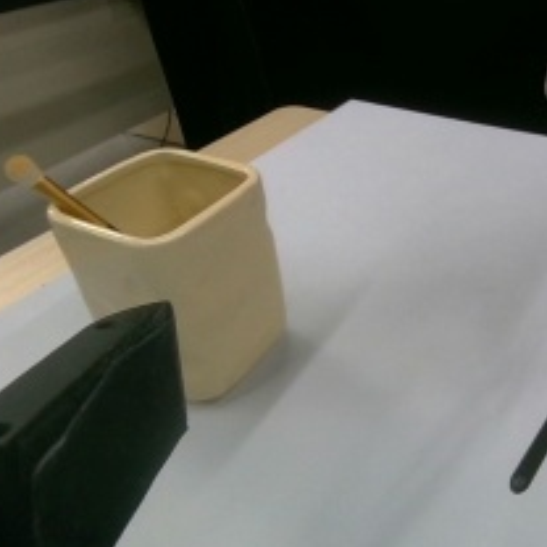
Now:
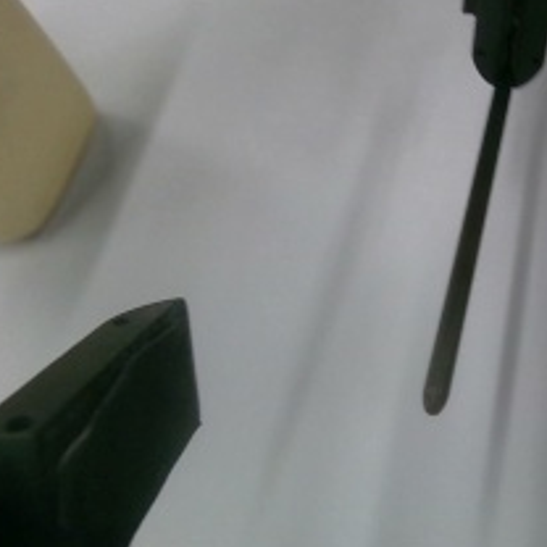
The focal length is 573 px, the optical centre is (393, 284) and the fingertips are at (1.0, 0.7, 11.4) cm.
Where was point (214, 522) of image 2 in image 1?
out of view
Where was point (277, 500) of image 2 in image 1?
out of view
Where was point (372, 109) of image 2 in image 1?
[495, 360]
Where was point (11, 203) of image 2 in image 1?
[215, 371]
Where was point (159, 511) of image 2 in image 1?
out of view
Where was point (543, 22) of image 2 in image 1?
out of view
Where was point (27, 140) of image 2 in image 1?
[243, 331]
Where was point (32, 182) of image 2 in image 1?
[233, 361]
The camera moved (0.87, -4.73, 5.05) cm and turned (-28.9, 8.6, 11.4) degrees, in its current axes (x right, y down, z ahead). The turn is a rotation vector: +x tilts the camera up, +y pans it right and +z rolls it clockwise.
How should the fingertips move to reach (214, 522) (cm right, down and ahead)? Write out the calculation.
Same point in image 1: out of view, so can't triangulate
Estimated depth ~ 19.8 cm
Right of the camera = (x - centre x) * depth / focal length = (214 - 393) * 19.8 / 573 = -6.2 cm
Down from the camera = (y - centre y) * depth / focal length = (522 - 284) * 19.8 / 573 = 8.2 cm
Offset = (right, down, depth) - fingertips = (-6.2, 8.2, 19.8) - (1.0, 0.7, 11.4) = (-7.2, 7.5, 8.4) cm
Is that point where the fingertips would close? no
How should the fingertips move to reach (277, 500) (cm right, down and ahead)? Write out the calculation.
Same point in image 1: out of view, so can't triangulate
Estimated depth ~ 20.0 cm
Right of the camera = (x - centre x) * depth / focal length = (277 - 393) * 20.0 / 573 = -4.0 cm
Down from the camera = (y - centre y) * depth / focal length = (500 - 284) * 20.0 / 573 = 7.5 cm
Offset = (right, down, depth) - fingertips = (-4.0, 7.5, 20.0) - (1.0, 0.7, 11.4) = (-5.0, 6.8, 8.6) cm
Is that point where the fingertips would close? no
